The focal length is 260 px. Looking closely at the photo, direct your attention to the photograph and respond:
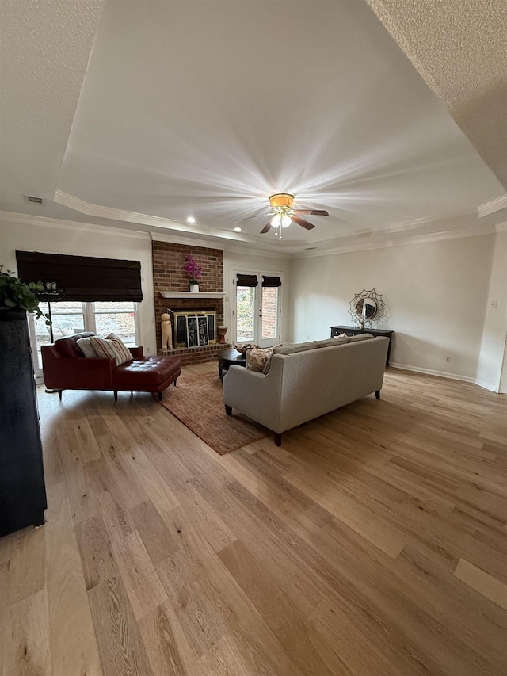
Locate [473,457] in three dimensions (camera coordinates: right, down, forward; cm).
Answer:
(194, 106, 233)

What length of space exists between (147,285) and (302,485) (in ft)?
13.9

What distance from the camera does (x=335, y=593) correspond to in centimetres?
125

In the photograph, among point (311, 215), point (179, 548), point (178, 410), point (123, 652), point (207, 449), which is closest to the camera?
point (123, 652)

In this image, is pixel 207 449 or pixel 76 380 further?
pixel 76 380

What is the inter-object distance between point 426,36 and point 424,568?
233 centimetres

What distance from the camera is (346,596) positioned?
48.9 inches

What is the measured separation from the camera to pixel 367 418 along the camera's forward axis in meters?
3.04

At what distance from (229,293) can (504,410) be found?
4976 mm

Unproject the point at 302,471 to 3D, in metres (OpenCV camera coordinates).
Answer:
(0.39, 1.06, 2.11)

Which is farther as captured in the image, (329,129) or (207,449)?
(207,449)

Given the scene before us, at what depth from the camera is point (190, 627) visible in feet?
3.67

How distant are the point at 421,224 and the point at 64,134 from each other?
457cm

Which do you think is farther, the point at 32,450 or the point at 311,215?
the point at 311,215

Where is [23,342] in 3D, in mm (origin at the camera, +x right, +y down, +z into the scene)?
(-1317, 27, 1509)

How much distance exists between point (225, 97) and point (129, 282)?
3604 mm

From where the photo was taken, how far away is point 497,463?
2.26 metres

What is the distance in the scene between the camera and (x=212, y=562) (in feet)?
4.56

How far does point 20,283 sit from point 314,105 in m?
2.14

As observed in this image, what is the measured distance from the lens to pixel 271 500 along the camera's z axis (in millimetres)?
1807

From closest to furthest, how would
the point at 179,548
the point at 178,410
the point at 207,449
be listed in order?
the point at 179,548 < the point at 207,449 < the point at 178,410

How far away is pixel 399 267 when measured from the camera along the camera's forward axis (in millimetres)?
5047

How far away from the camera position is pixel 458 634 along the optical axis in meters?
1.11
